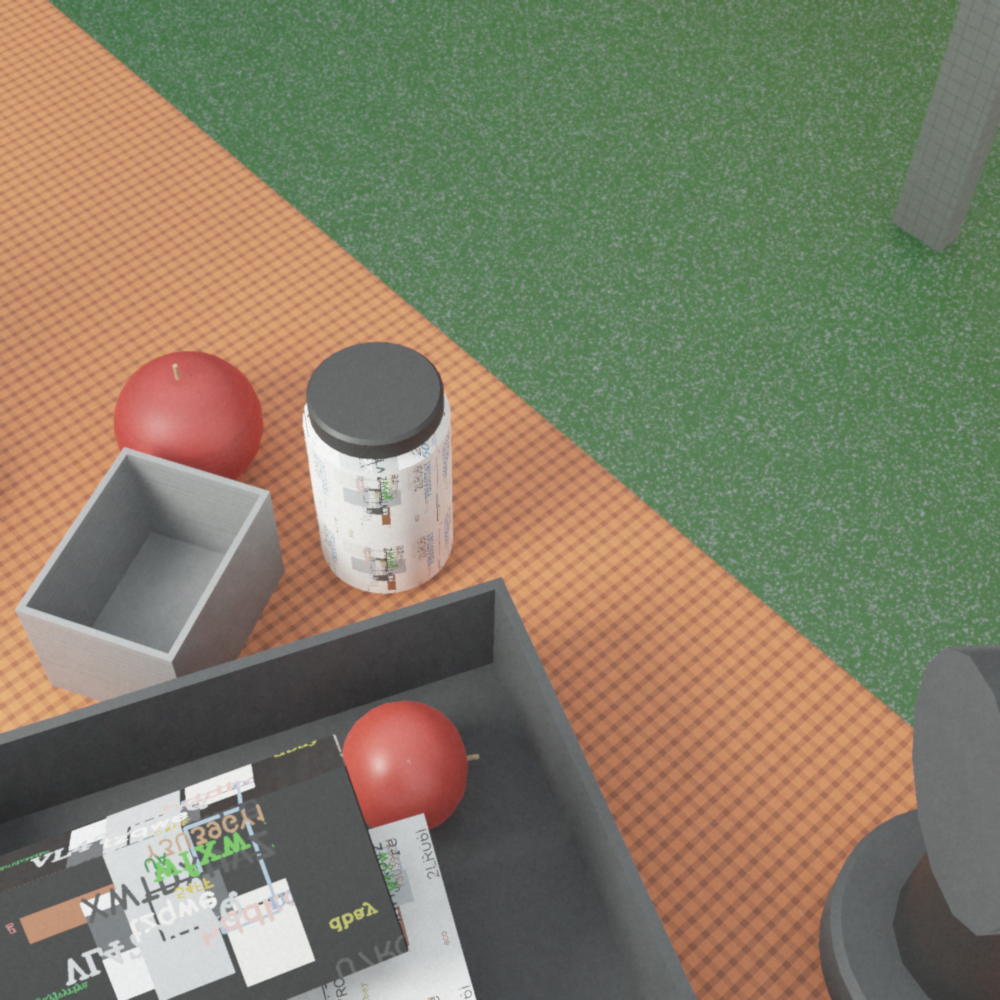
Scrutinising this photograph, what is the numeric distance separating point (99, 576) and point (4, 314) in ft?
0.81

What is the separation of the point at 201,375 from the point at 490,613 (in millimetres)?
215

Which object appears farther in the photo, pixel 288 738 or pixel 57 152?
pixel 57 152

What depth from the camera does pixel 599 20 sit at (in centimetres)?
256.7

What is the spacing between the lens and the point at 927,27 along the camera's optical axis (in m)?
2.57

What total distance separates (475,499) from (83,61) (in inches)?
20.27

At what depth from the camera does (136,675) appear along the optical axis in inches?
27.31

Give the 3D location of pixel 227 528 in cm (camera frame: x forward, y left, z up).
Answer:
(76.7, 15.0, -1.6)

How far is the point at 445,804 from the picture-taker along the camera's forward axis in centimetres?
65.9

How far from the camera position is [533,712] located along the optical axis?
691 millimetres

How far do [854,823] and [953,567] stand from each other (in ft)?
4.00

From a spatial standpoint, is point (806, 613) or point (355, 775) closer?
point (355, 775)

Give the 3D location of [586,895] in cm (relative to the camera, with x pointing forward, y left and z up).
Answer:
(67.5, -4.2, -19.1)

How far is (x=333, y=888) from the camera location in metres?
0.56

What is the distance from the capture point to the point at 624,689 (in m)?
0.75

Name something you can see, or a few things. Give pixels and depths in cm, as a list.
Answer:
- jar (380,465): 68.7 cm

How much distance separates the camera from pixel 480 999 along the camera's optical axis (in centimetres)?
64.4

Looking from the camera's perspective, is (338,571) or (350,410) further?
(338,571)
